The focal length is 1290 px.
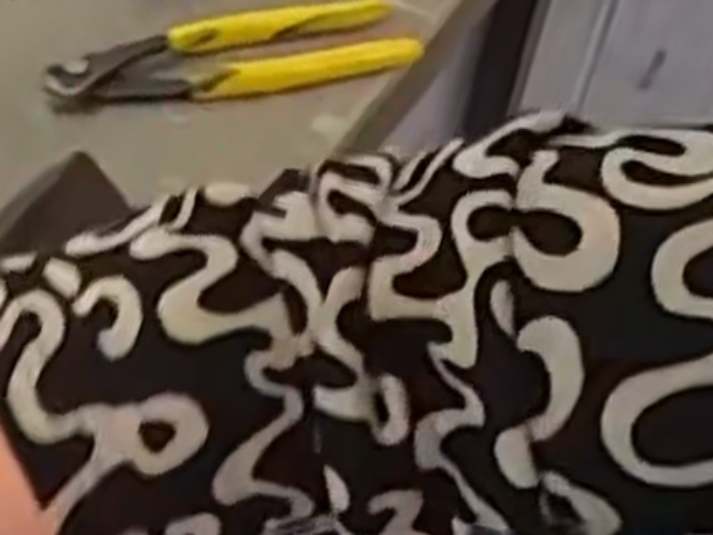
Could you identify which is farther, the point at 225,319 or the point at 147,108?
the point at 147,108

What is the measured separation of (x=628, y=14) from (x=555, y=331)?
60.9cm

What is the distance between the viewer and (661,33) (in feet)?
2.800

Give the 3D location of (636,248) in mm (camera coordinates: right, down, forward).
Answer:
(52, -4, 251)

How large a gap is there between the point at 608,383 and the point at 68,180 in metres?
0.275

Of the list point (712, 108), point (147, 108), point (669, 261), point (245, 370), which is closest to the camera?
point (669, 261)

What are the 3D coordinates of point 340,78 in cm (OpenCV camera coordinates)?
(-0.7, -8.3, 56.7)

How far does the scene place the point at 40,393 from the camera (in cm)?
26.1

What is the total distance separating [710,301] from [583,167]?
0.043m

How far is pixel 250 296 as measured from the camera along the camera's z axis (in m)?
0.273

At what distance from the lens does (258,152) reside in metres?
0.553

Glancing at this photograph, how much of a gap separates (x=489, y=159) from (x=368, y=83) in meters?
0.290

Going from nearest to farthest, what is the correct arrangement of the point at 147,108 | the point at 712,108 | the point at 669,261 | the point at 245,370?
the point at 669,261, the point at 245,370, the point at 147,108, the point at 712,108

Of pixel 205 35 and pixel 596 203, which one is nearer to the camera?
pixel 596 203

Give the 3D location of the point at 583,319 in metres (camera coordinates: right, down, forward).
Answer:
(0.042, 0.010, 0.253)

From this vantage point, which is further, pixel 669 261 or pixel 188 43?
pixel 188 43

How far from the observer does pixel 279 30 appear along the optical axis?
1.887 ft

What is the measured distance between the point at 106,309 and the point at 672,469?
11.4 cm

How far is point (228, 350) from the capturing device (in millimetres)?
269

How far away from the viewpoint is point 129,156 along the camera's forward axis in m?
0.534

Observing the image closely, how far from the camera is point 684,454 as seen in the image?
249 millimetres

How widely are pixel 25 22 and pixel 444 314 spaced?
0.370 metres

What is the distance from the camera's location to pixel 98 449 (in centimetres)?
26.2
